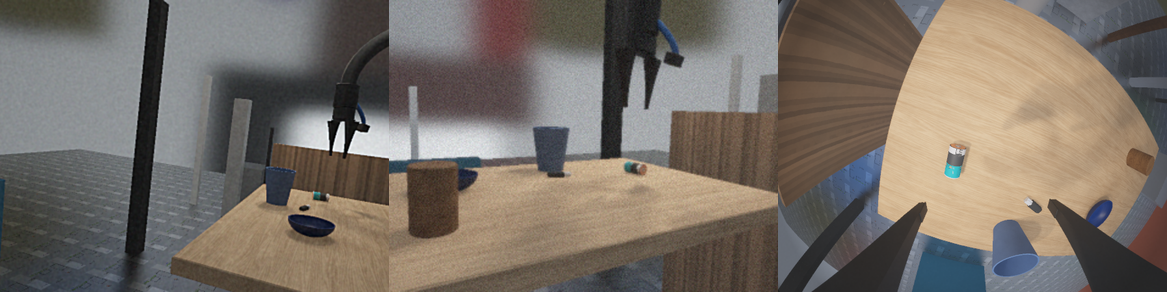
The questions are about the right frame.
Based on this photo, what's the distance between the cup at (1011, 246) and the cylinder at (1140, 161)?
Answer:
0.379 m
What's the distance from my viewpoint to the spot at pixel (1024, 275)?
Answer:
1.413 m
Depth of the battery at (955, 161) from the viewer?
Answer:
0.224 m
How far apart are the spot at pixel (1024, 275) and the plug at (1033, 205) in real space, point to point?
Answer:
2.055 m
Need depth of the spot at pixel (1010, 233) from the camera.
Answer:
0.242 m
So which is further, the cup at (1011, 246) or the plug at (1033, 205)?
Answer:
the plug
